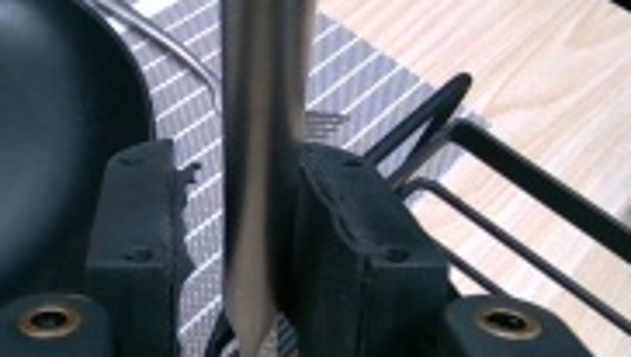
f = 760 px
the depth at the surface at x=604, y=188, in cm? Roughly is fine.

35 cm

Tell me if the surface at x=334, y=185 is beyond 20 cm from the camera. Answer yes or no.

no

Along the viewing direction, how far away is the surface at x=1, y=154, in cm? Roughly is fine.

27 cm

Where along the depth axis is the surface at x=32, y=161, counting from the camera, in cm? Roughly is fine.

27 cm

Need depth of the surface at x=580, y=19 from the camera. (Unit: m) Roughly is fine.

0.43 m

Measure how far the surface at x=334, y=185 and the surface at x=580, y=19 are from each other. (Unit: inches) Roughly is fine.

15 in

